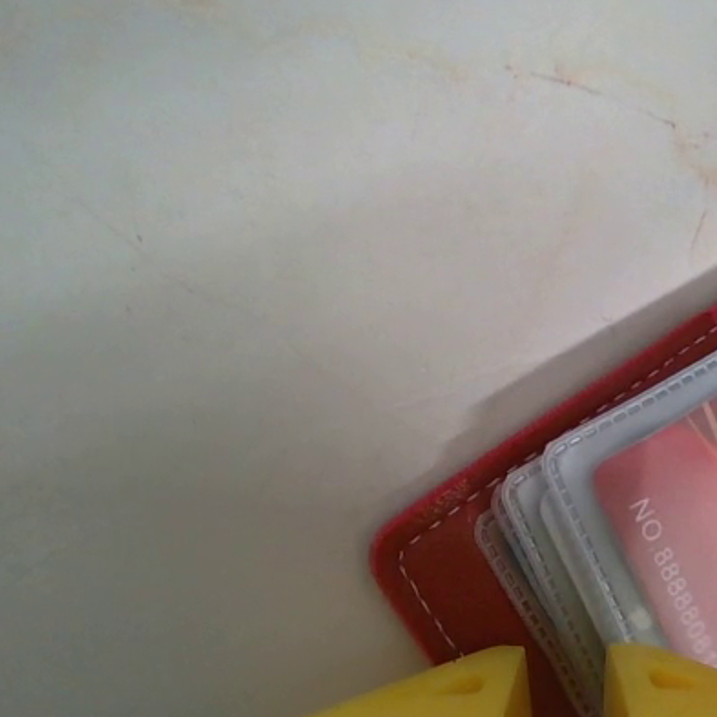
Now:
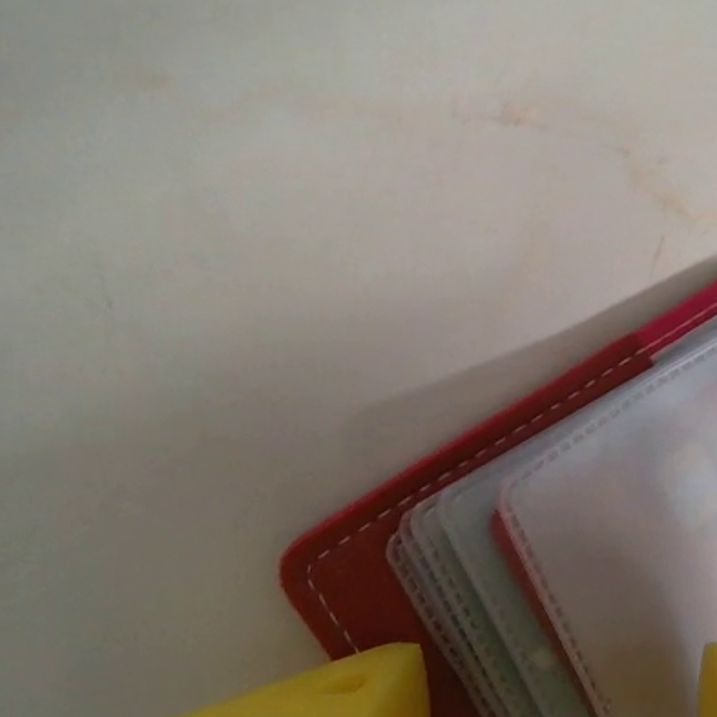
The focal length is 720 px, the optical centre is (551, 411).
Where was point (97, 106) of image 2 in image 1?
[142, 21]
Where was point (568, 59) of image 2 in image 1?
[625, 26]
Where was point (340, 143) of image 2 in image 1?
[396, 87]
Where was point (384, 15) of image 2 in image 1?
out of view
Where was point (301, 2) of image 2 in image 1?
out of view
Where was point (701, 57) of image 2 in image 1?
out of view
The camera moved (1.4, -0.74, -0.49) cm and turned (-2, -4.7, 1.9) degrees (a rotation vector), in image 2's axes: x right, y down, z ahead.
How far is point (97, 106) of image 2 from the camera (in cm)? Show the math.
In image 1: (142, 21)
Lens distortion: small
With the camera's turn undone = (142, 21) rotated by (2, 4.7, -1.9) degrees = (197, 18)
Shift in x = 197 − 97 = 100 px
Pixels from centre = 197 − 551 = -354 px
Depth = (focal length × move right − pixels from centre × move ahead) / shift = (720 × 1.4 − (-354) × (-0.49)) / 100 = (1008 − 173.46) / 100 = 834.54 / 100 = 8.3 cm
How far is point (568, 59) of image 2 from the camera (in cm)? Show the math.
In image 1: (625, 26)
Lens distortion: small
With the camera's turn undone = (625, 26) rotated by (2, 4.7, -1.9) degrees = (674, -15)
Shift in x = 674 − 568 = 106 px
Pixels from centre = 674 − 551 = 123 px
Depth = (focal length × move right − pixels from centre × move ahead) / shift = (720 × 1.4 − 123 × (-0.49)) / 106 = (1008 − (-60.27)) / 106 = 1068.27 / 106 = 10.1 cm
